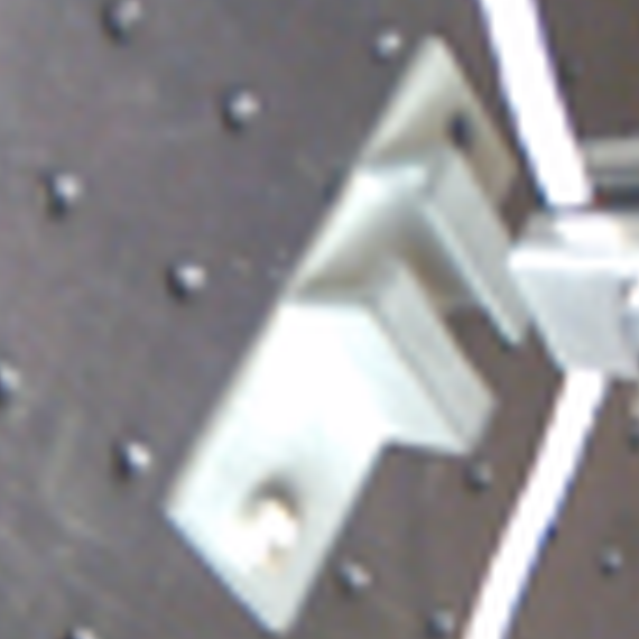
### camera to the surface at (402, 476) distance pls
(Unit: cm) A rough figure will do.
Roughly 20 cm from the viewpoint.

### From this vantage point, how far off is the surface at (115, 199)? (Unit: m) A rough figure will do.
It's about 0.17 m away.

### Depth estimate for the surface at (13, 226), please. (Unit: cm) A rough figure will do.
Estimated at 16 cm.

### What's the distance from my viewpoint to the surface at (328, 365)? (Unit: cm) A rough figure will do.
Close to 18 cm.

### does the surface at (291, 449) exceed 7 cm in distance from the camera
Yep.

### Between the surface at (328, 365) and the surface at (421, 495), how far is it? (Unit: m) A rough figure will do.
~0.03 m

